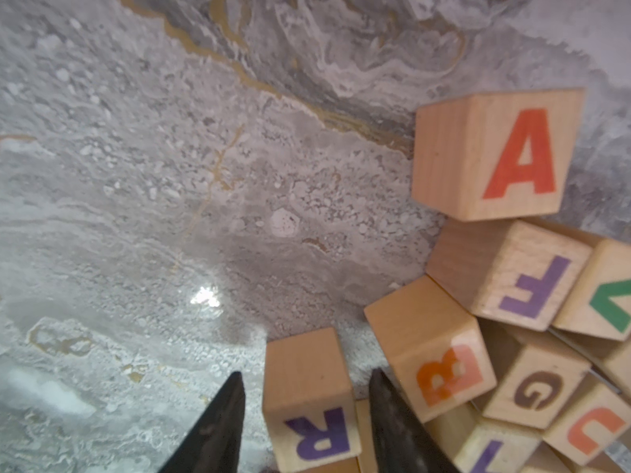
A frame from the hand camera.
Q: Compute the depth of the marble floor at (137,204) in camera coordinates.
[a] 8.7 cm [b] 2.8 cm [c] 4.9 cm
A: a
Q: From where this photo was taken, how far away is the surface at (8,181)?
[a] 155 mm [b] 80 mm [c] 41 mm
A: b
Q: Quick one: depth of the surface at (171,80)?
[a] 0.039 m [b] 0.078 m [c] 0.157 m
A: b
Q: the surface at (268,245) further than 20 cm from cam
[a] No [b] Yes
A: a
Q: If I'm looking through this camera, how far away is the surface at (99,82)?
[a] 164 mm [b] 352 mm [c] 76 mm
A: c
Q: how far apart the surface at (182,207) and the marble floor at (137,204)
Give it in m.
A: 0.014 m
